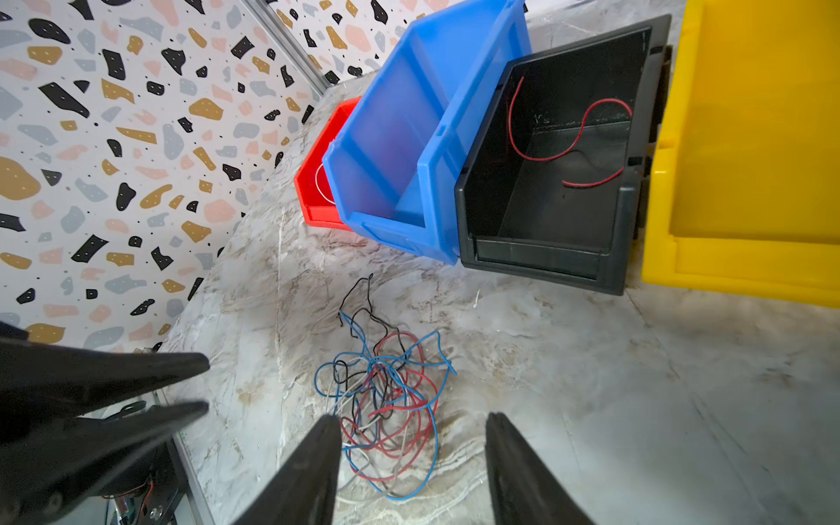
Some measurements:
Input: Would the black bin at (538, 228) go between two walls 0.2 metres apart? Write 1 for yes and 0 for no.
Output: 1
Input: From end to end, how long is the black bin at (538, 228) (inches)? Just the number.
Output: 7.2
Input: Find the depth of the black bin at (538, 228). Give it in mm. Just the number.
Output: 269
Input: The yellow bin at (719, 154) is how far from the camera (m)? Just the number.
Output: 0.217
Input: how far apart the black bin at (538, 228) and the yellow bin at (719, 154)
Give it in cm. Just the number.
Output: 13.2
